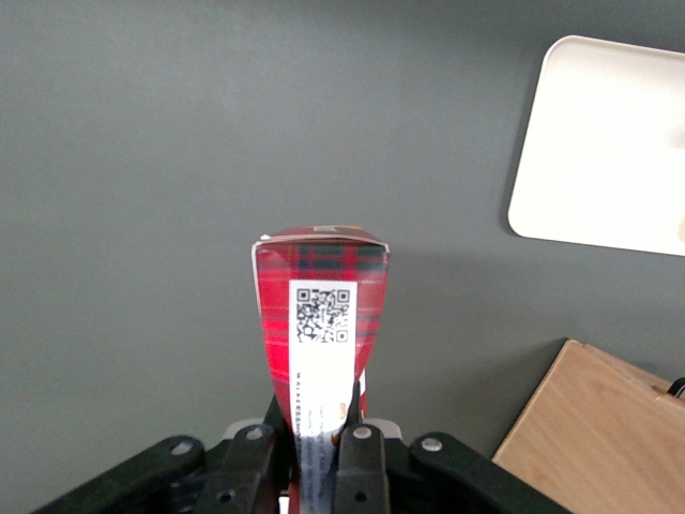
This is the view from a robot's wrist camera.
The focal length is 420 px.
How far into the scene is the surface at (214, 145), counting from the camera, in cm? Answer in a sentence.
It's about 54.2 cm away.
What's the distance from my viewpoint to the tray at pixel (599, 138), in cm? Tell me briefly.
About 56.9 cm.
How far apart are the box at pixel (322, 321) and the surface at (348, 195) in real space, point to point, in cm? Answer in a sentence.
The distance is about 47.2 cm.
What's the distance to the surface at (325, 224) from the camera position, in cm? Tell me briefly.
About 58.3 cm from the camera.
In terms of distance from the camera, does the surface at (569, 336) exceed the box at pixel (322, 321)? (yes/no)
yes
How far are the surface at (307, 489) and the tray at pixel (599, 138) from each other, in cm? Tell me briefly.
About 62.2 cm.
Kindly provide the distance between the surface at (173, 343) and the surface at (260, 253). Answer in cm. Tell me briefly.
57.2 cm
